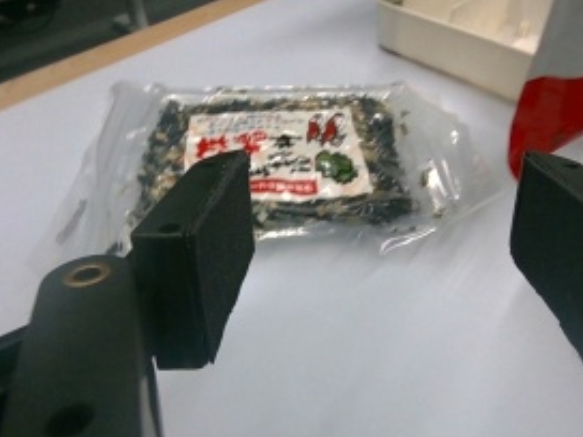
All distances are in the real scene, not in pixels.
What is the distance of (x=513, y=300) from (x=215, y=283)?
0.219m

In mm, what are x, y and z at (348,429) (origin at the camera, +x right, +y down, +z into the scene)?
(26, 96, 211)

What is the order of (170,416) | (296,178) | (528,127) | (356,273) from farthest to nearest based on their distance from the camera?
1. (296,178)
2. (356,273)
3. (170,416)
4. (528,127)

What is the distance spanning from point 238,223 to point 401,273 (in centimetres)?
18.7

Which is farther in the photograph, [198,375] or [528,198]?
[198,375]

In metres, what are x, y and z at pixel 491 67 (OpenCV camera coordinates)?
(0.169, -0.128, 0.371)

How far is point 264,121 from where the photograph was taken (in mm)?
347

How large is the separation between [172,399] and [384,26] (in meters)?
0.360

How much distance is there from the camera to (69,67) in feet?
1.539

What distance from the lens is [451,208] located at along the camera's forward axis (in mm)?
280

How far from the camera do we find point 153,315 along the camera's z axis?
0.081m

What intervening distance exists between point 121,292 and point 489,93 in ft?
1.311

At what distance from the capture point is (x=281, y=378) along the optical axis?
0.753ft

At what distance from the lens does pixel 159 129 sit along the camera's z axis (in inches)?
13.58

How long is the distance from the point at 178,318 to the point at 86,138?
0.324 m

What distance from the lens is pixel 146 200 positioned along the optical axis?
29.6 cm

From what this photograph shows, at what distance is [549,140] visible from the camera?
20.4 centimetres

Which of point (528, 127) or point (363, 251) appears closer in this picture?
point (528, 127)

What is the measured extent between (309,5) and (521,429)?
0.476 metres

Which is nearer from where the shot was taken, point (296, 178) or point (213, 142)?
point (296, 178)

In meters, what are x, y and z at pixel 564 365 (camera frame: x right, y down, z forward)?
(0.140, 0.076, 0.224)

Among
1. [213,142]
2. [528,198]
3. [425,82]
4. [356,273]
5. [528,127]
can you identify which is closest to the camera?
[528,198]

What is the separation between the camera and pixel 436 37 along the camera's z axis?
1.280 feet
